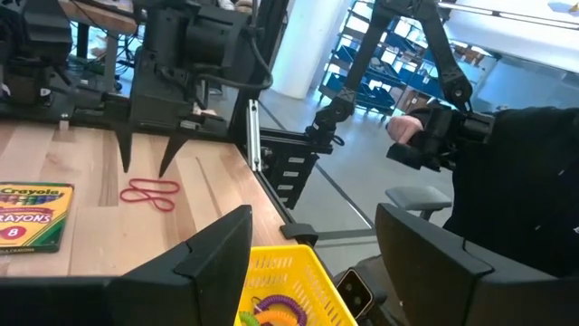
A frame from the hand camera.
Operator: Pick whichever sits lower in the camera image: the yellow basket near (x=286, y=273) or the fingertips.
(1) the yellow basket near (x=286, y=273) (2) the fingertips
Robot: (1)
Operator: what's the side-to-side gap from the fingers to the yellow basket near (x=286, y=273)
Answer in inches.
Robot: left by 0.7 inches
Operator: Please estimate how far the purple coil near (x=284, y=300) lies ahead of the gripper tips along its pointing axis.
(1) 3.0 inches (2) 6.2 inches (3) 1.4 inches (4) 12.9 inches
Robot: (2)
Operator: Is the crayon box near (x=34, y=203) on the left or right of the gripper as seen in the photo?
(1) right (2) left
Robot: (2)
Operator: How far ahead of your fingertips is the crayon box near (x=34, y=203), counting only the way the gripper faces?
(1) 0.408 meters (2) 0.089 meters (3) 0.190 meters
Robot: (3)
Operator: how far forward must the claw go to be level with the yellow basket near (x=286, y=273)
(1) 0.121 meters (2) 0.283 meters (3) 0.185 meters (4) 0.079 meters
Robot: (3)
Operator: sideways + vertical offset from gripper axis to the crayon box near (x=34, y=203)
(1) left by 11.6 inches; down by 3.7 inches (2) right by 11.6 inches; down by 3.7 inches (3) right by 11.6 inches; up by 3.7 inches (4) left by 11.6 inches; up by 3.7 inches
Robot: (1)
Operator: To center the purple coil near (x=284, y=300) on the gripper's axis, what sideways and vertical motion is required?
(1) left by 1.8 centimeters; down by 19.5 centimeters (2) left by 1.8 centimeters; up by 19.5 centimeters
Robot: (1)
